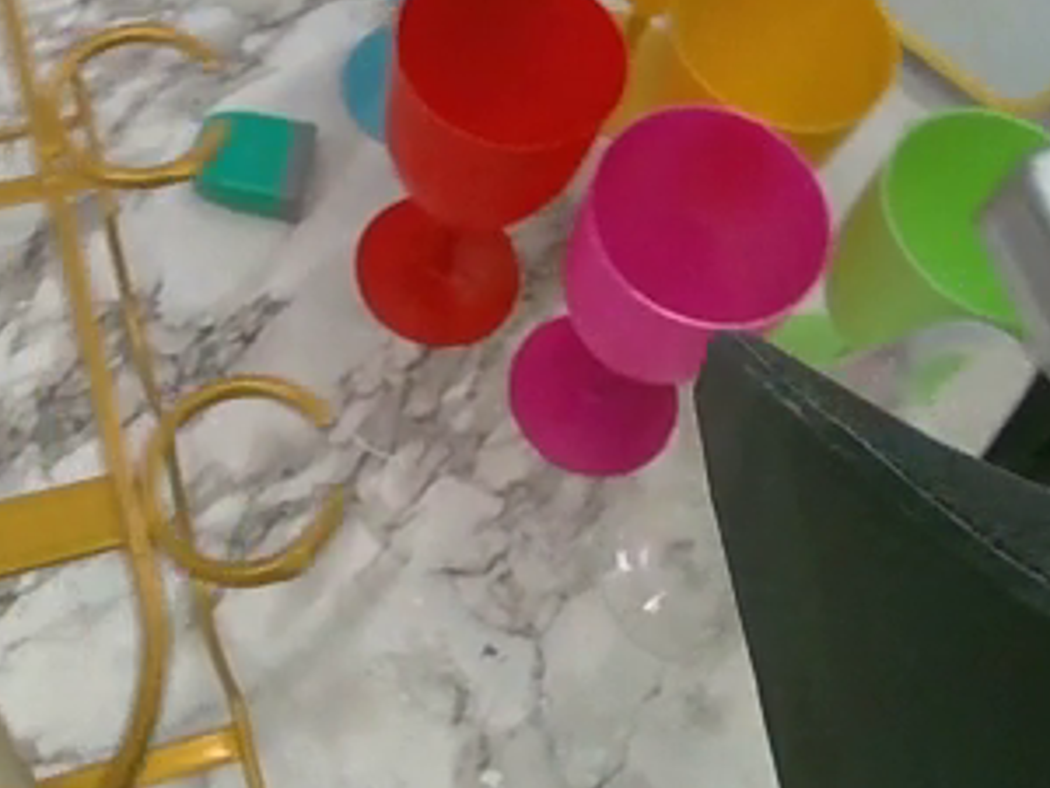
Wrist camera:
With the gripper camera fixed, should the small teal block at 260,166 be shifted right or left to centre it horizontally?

right

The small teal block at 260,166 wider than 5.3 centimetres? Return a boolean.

false

